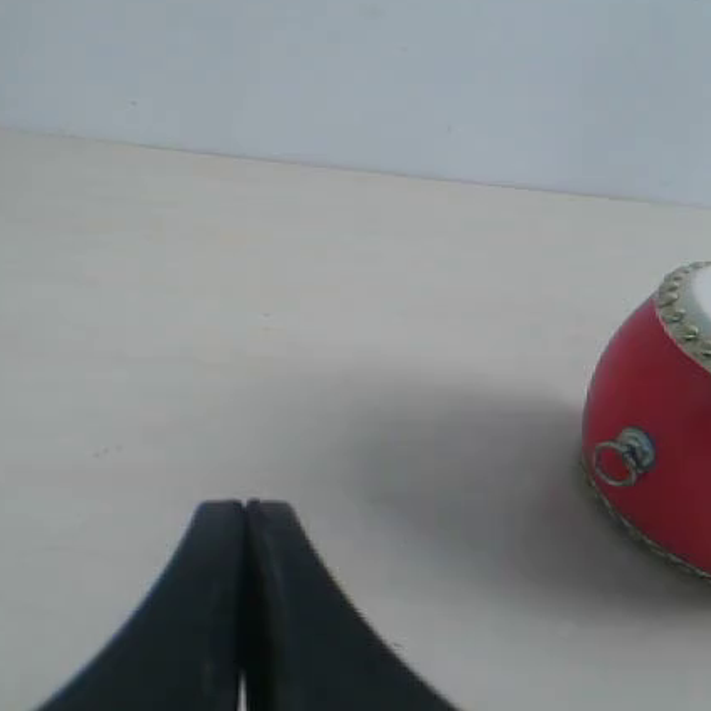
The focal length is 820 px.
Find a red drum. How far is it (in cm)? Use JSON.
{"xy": [685, 403], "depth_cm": 32.4}
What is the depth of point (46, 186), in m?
0.58
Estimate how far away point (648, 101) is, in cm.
64.7
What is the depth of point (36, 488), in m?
0.35
